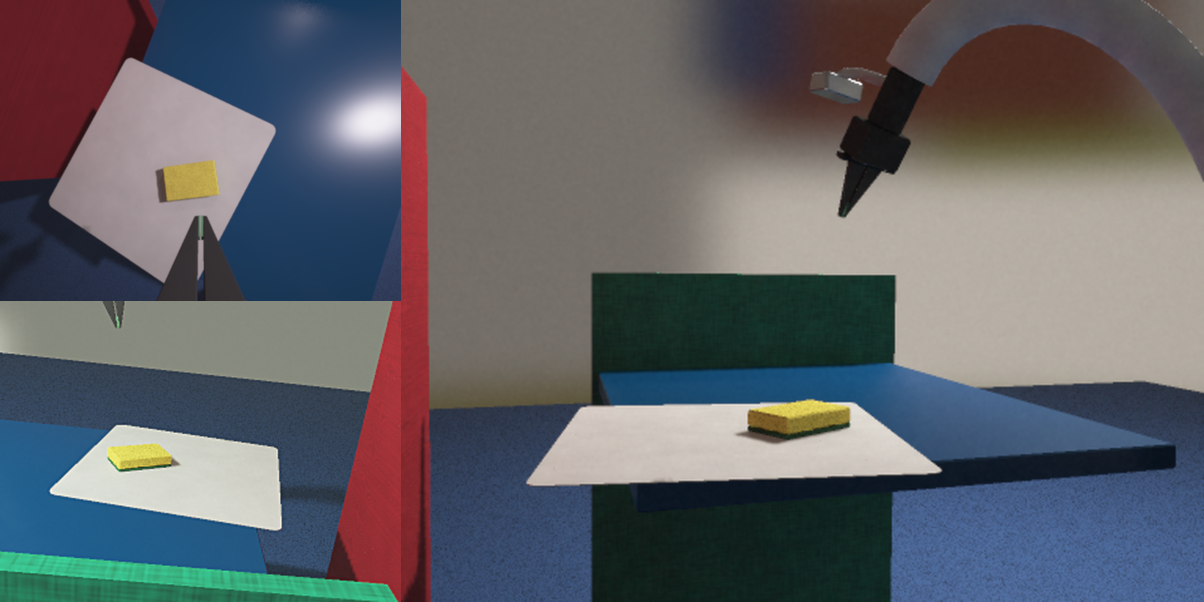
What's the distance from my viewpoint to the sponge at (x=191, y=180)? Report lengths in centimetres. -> 39.1 cm
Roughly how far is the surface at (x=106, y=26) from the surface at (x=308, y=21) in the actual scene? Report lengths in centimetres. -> 66.1 cm
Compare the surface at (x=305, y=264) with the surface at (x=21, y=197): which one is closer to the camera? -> The surface at (x=305, y=264)
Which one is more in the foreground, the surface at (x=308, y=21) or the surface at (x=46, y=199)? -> The surface at (x=308, y=21)
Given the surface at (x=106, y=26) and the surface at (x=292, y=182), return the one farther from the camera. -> The surface at (x=106, y=26)
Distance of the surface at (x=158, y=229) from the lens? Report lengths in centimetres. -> 41.6 cm
